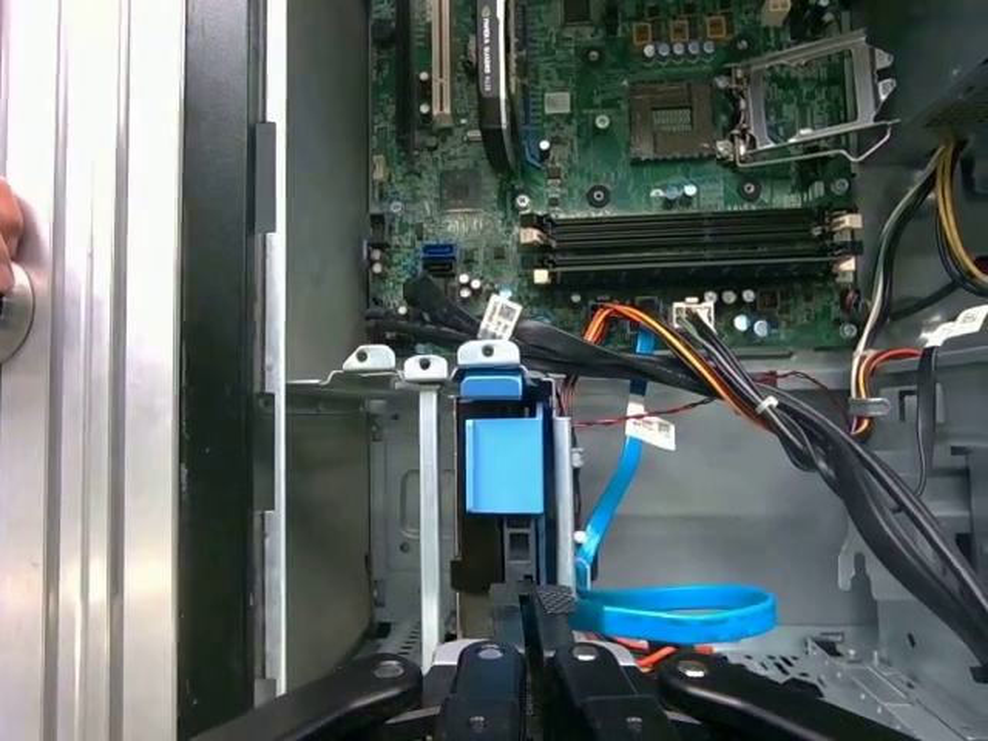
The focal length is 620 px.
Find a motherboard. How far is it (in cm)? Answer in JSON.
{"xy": [578, 155], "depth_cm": 31.5}
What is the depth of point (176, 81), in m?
0.363
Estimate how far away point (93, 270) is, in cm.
36.1
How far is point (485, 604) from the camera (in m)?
0.173
